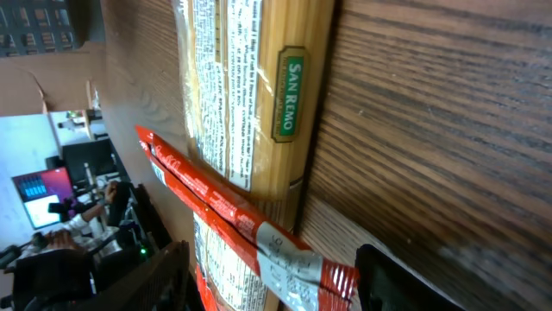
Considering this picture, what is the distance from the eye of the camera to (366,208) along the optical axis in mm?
104

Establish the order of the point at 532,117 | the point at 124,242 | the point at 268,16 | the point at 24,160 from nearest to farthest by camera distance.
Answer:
the point at 532,117 < the point at 268,16 < the point at 124,242 < the point at 24,160

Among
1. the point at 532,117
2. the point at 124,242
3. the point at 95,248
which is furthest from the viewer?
the point at 124,242

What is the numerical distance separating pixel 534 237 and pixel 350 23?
77 mm

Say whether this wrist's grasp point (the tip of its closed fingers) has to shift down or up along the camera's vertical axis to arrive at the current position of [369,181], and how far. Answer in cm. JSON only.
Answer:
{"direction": "up", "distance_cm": 2.5}

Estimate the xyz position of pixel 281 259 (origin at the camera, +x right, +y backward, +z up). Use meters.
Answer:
(0.003, -0.092, -0.035)

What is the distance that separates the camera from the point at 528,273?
0.225ft

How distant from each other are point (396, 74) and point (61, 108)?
88.3 centimetres

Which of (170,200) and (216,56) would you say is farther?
(170,200)

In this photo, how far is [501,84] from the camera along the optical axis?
0.212 ft

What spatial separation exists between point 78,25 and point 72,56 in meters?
0.335

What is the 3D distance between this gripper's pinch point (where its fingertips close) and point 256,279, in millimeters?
54

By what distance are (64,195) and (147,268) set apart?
3.198 m

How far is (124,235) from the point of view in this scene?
1.382ft

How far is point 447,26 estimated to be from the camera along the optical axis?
7.1 cm

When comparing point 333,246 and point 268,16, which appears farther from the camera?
point 333,246

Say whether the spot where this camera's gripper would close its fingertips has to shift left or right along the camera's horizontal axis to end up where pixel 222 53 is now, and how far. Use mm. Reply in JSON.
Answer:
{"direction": "left", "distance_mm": 17}

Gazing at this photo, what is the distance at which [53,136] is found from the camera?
12.053 feet

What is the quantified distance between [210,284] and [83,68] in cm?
76.4

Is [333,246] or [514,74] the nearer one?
[514,74]

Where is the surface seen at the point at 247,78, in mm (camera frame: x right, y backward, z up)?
(-9, -93, 25)

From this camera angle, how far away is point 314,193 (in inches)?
4.94

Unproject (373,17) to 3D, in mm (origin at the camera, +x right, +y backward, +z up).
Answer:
(31, -86, 42)

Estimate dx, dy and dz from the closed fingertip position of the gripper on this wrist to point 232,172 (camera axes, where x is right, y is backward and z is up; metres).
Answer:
(-0.017, -0.021, 0.027)

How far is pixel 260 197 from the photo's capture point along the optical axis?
0.115 m

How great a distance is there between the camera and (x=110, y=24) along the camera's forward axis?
0.398m

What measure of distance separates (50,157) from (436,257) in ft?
15.426
